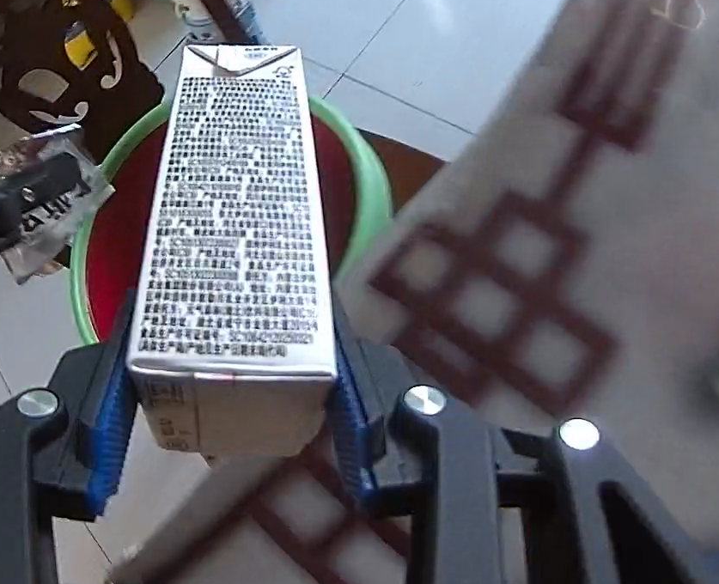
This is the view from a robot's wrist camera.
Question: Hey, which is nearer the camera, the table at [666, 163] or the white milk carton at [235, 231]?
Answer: the white milk carton

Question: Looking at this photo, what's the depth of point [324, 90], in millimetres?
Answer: around 1194 mm

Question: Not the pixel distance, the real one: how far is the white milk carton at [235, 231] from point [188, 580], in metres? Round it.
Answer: around 0.16 m

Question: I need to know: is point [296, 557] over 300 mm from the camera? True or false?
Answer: false

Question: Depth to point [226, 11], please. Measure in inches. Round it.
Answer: around 20 in

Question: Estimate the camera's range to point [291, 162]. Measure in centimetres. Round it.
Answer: around 12 cm

